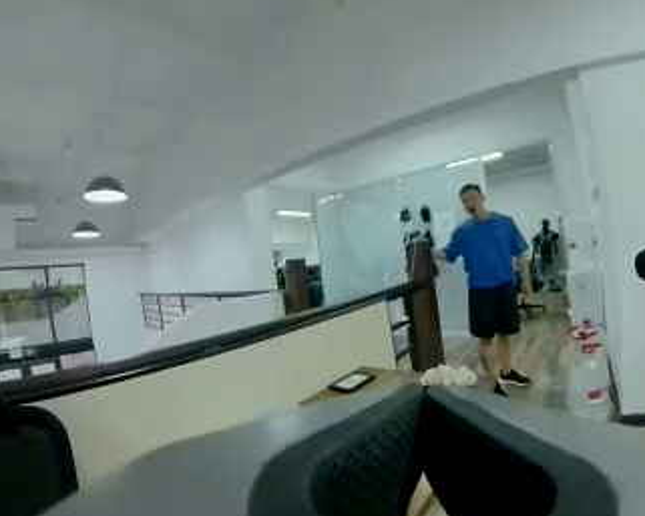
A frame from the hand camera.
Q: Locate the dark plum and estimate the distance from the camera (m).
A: I don't see any dark plum in this image.
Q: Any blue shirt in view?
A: yes
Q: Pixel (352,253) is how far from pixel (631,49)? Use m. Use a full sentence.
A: In the real scene, pixel (631,49) and pixel (352,253) are separated by 4.20 meters, point to point.
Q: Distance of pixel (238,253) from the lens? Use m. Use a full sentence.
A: The distance from the camera to pixel (238,253) is 3.95 meters.
